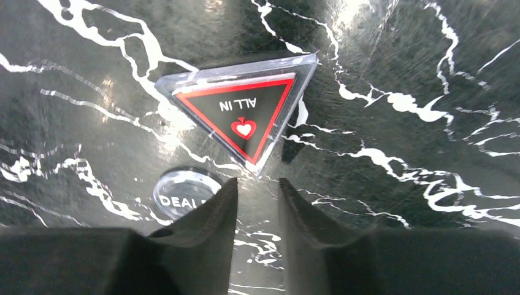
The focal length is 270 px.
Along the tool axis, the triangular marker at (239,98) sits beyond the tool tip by 0.4 inches.
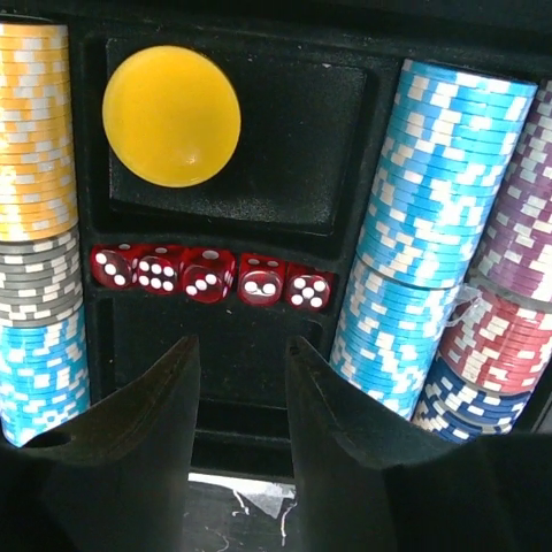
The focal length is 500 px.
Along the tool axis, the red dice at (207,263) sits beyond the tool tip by 1.8 inches.
